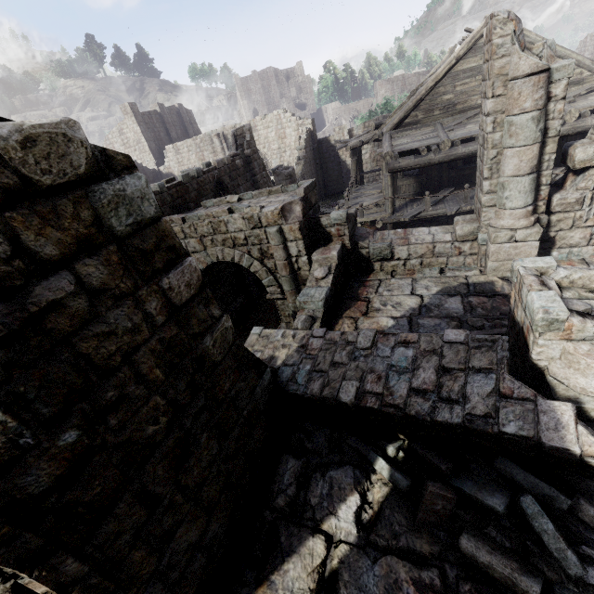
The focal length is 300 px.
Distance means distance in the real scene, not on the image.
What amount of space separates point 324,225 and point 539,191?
5.21 metres

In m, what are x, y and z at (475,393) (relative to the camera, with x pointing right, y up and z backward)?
(2.14, -1.15, -3.55)

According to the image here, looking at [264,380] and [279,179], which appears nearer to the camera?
[264,380]

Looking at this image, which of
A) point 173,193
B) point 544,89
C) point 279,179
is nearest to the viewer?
point 544,89

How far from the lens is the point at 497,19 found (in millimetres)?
5574

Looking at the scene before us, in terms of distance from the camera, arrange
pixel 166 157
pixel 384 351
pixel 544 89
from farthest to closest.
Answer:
1. pixel 166 157
2. pixel 544 89
3. pixel 384 351

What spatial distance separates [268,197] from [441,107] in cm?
978

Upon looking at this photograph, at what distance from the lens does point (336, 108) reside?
229ft

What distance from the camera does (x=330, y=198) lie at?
31.3m

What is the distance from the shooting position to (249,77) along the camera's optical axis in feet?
261

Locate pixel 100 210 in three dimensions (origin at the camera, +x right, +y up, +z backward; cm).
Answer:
(-163, 72, -247)

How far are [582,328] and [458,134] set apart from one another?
1172 cm

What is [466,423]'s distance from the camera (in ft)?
11.1

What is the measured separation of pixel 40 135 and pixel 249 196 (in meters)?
8.59

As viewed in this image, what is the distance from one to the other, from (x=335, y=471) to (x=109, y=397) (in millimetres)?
3470

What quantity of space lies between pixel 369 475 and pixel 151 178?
39812 millimetres

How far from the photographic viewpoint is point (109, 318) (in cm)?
254

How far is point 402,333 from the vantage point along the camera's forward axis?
4.66 m

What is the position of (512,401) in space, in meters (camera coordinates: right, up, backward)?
(2.40, -1.16, -3.31)

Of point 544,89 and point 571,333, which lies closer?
point 571,333

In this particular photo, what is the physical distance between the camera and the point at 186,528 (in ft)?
10.7

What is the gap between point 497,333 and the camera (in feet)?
18.2
